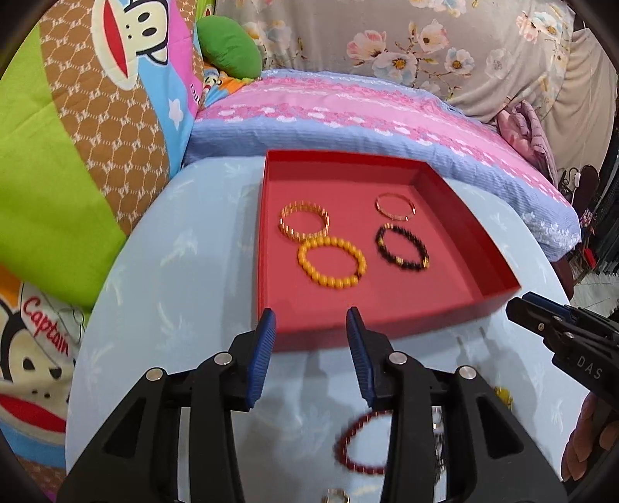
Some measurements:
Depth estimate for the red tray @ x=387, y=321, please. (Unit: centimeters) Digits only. 14.1
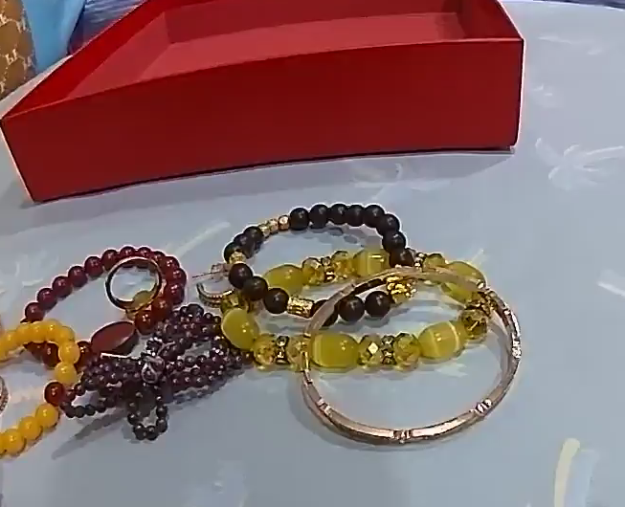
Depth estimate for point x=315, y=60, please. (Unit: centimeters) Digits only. 23.0
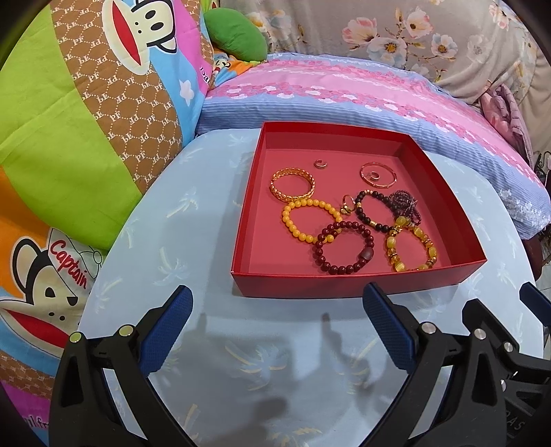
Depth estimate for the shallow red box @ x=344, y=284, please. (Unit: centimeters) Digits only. 14.6
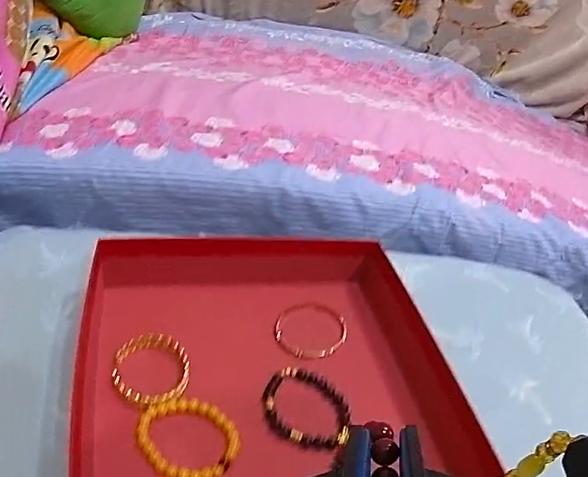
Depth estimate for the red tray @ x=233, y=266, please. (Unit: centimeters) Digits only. 39.0
